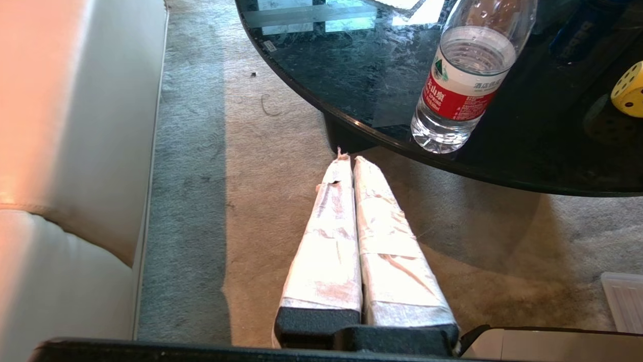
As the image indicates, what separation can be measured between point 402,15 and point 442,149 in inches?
10.36

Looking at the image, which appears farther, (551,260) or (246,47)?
(246,47)

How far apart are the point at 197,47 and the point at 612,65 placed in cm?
110.8

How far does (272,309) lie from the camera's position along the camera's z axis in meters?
0.710

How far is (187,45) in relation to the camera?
3.754ft

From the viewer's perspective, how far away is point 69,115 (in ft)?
1.481

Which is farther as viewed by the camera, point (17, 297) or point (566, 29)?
point (566, 29)

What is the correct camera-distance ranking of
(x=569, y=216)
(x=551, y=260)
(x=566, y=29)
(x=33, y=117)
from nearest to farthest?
1. (x=33, y=117)
2. (x=566, y=29)
3. (x=551, y=260)
4. (x=569, y=216)

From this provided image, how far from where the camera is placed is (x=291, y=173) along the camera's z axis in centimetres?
88.0

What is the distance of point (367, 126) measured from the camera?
1.323 ft

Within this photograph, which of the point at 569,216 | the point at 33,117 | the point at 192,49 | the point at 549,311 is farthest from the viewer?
the point at 192,49

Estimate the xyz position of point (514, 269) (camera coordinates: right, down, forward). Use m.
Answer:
(0.439, 0.202, 0.752)

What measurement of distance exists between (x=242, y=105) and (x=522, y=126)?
2.576ft

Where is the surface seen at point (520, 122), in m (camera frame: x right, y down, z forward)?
(0.245, -0.072, 0.411)

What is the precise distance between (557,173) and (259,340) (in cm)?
60.2

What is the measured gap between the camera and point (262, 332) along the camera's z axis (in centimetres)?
68.6

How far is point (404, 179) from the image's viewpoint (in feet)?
2.858

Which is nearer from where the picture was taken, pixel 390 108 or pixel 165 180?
pixel 390 108

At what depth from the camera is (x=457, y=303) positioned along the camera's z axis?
2.348 feet

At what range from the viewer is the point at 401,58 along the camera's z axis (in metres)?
0.466

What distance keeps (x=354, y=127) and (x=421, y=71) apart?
0.433ft

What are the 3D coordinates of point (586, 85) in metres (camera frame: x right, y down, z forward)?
(0.354, -0.127, 0.445)

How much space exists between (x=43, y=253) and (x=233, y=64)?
86.2cm
